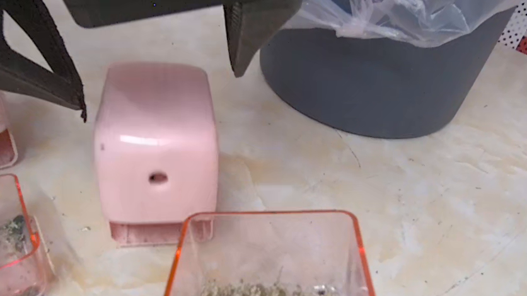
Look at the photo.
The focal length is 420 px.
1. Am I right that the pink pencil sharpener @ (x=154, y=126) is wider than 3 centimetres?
yes
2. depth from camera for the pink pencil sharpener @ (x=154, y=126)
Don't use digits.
nineteen centimetres
